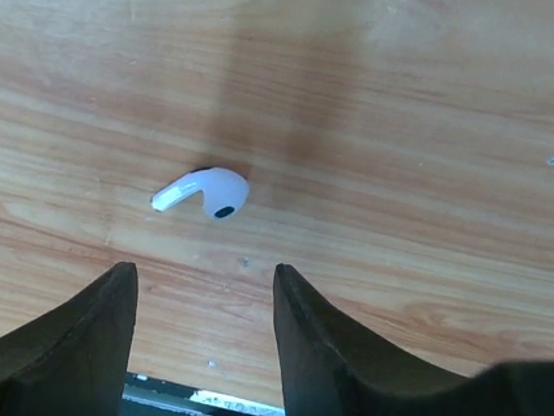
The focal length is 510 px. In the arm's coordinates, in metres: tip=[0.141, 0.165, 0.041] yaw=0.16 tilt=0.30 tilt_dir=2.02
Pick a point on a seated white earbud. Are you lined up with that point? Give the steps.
Seated white earbud: at (225, 189)
Spot straight below the gripper: (214, 222)
Gap right in the image ≈ 0.005 m
Gap up in the image ≈ 0.016 m
Image right, in the arm's axes = (cos(yaw), sin(yaw)) = (cos(0.16), sin(0.16)) = (0.987, 0.159)
Image up, in the arm's axes = (-sin(yaw), cos(yaw)) = (-0.159, 0.987)
Move = gap right · image right + gap up · image up = 0.005 · (0.987, 0.159) + 0.016 · (-0.159, 0.987) = (0.002, 0.017) m
Goal = tip + move = (0.141, 0.165) + (0.002, 0.017) = (0.143, 0.182) m
Length of the move = √(0.002² + 0.017²) = 0.017 m
Lined up (within 0.02 m)? 0.017 < 0.02, so yes
